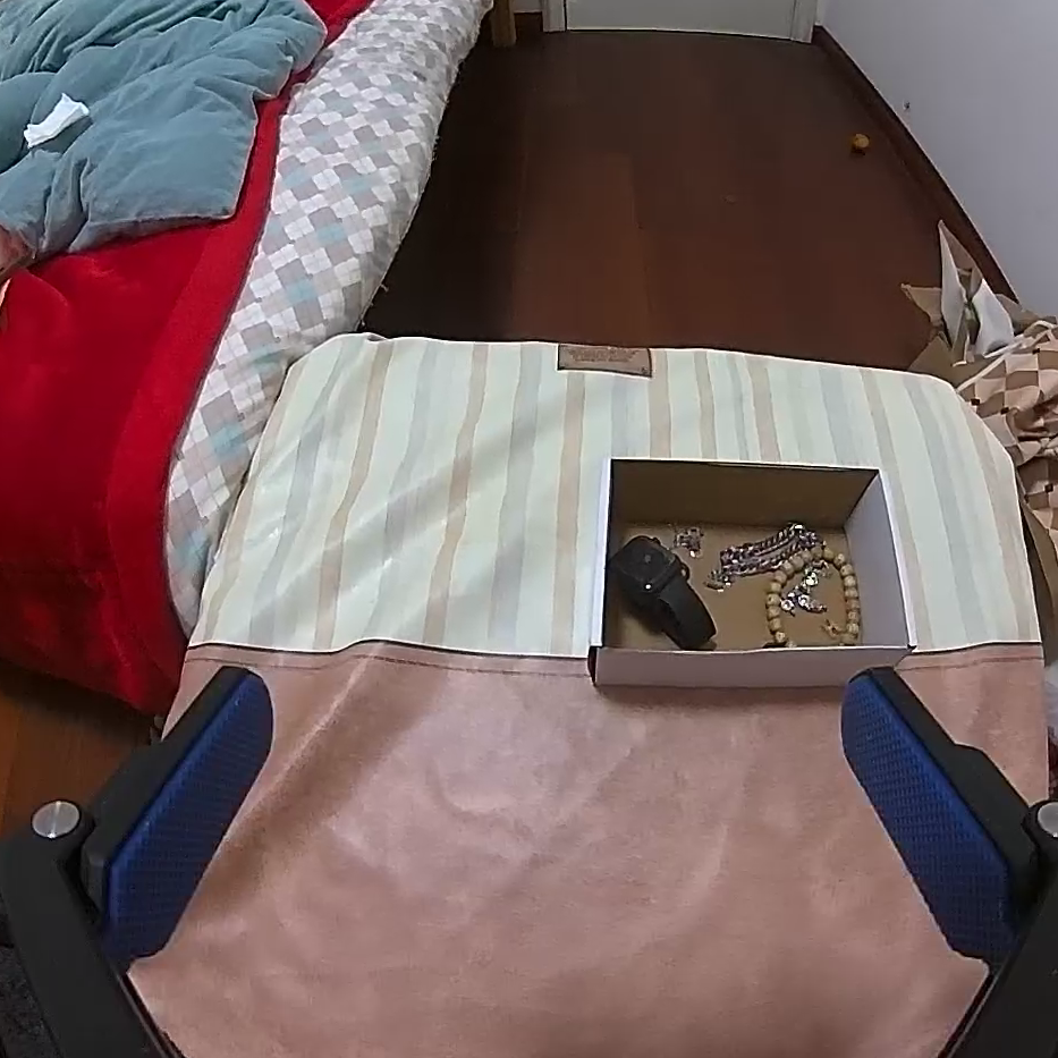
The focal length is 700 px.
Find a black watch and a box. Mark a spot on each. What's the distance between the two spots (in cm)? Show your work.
Black watch: at (651, 581), depth ~ 38.9 cm
Box: at (733, 504), depth ~ 43.9 cm
Offset in the image plane ~ 7.3 cm
Depth offset = 43.9 - 38.9 = 5.0 cm
Total distance = sqrt(offset in the image plane**2 + depth offset**2) = sqrt(7.3**2 + 5.0**2) = 8.8 cm
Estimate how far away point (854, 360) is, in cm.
115.0
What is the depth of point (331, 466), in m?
0.50
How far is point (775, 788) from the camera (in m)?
0.36
